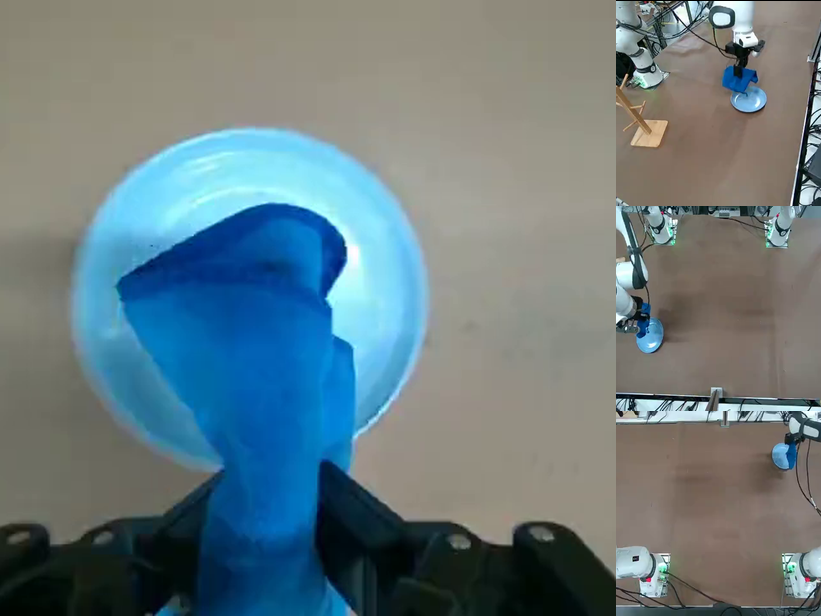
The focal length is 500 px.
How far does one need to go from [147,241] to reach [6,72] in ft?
0.382

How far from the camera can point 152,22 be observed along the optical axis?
0.917ft

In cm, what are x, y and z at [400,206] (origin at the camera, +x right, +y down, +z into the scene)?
(5.8, -6.4, 31.0)

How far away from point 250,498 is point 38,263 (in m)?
0.239

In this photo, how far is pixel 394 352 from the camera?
0.997ft

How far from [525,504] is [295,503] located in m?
0.303

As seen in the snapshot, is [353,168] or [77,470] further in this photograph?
[77,470]

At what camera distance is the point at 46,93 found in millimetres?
277

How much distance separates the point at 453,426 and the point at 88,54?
317mm

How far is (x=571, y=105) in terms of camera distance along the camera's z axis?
316mm

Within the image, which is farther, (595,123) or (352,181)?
(595,123)

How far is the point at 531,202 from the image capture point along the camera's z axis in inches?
12.62

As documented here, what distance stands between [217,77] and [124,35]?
0.177 feet

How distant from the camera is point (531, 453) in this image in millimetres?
344

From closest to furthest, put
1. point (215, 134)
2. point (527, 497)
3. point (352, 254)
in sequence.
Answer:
point (215, 134)
point (352, 254)
point (527, 497)

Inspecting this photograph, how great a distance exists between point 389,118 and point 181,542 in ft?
0.888

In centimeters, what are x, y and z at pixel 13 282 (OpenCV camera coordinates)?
(-16.9, -1.4, 28.7)

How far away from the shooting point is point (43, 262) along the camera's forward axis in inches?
11.32

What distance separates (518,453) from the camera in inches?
13.47

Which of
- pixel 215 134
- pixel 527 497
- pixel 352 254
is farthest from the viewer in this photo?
pixel 527 497

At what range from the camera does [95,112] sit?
0.282 metres

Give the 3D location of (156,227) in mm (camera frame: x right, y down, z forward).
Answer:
(-86, -46, 288)

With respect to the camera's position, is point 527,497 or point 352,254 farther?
point 527,497
